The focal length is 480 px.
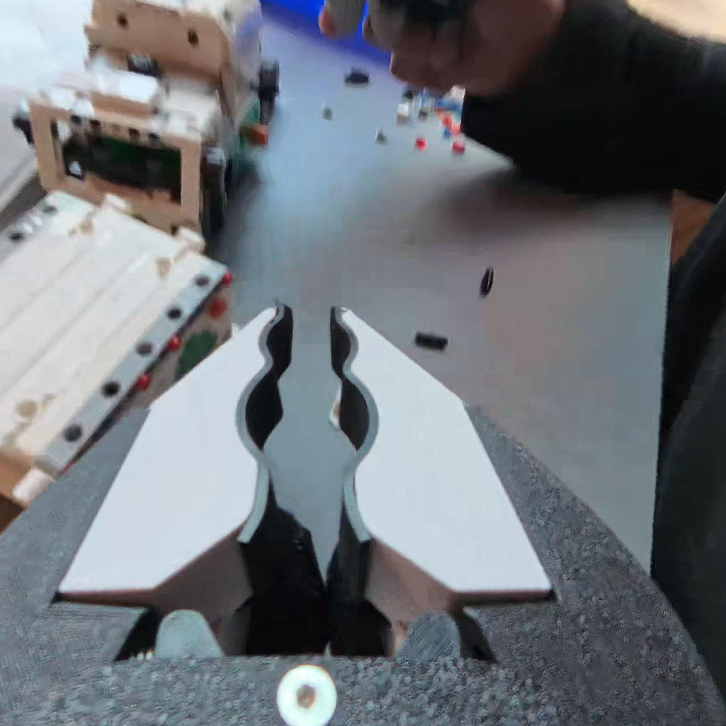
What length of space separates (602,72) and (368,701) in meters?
0.377

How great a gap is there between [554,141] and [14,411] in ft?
1.183

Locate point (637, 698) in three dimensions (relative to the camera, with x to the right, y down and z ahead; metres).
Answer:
(0.030, 0.037, 0.057)

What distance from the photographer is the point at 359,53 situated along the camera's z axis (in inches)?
17.18

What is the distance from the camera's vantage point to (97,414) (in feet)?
0.421

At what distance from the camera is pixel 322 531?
184 millimetres

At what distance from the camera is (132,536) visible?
0.221ft

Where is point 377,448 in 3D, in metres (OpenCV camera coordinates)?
(0.002, 0.016, 0.087)

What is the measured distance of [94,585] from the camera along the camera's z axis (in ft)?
0.198

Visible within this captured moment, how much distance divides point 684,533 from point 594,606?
18.1 centimetres

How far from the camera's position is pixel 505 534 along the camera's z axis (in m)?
0.074

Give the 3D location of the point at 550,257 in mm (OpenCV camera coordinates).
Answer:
(116, -66, 317)

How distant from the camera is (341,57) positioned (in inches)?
16.69

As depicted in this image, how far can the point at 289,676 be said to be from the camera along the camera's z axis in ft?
0.166

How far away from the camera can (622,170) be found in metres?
0.362
